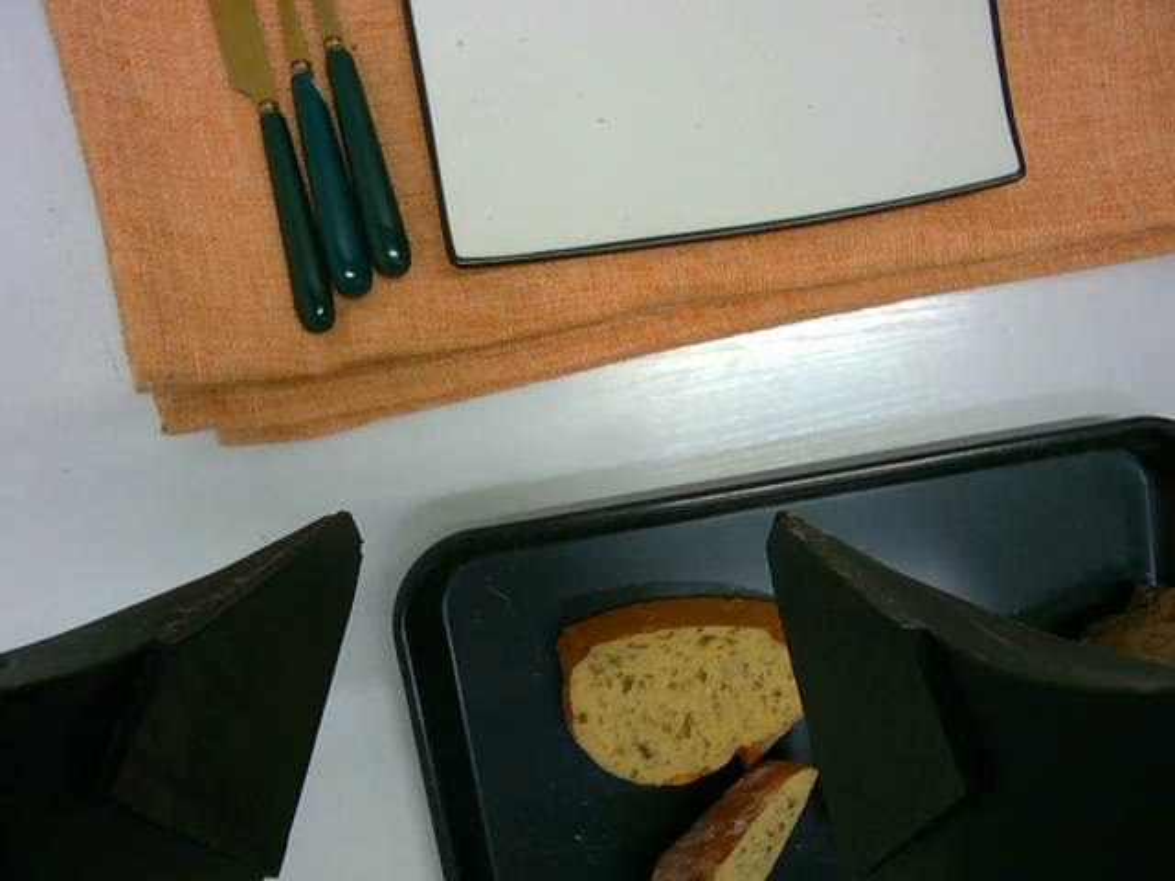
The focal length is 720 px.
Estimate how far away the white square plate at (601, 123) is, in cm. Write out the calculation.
Physical span ≈ 21.2 cm
Edges: (431, 134), (1002, 67)
Span in pixels = √((1002 - 431)² + (134 - 67)²) = 575 px
Distance = focal length · physical span / span in pixels = 720 · 21.2 / 575 = 26.5 cm
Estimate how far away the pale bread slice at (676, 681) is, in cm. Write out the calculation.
Physical span ≈ 7.2 cm
Edges: (659, 601), (698, 777)
Span in pixels = √((698 - 659)² + (777 - 601)²) = 180 px
Distance = focal length · physical span / span in pixels = 720 · 7.2 / 180 = 28.8 cm
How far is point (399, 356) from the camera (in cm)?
27.6
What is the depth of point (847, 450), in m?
0.304
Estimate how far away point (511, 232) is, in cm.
26.2
